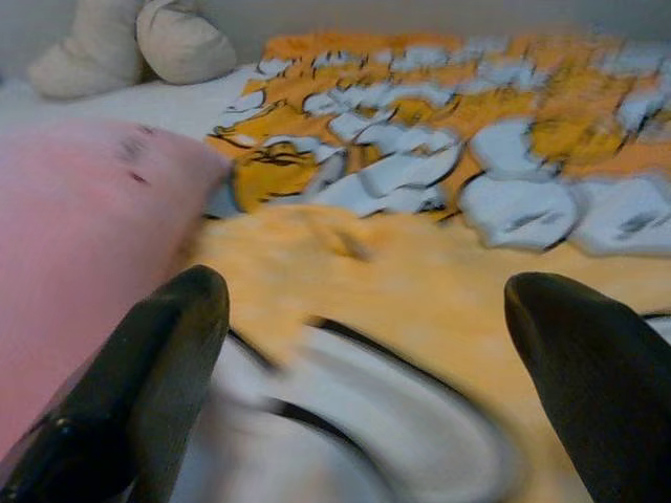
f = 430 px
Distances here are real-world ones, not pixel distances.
1. how far point (373, 410) from point (513, 464)
Around 5.2 cm.
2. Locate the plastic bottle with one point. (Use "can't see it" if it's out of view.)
can't see it
3. From the camera's point of view, which is nearer: point (352, 107) or point (602, 232)?
Point (602, 232).
4. State how much farther from the camera the pink pillow near (85, 241) is than point (556, 312). (Use "can't see it" if it's out of view.)
Around 13.0 cm.
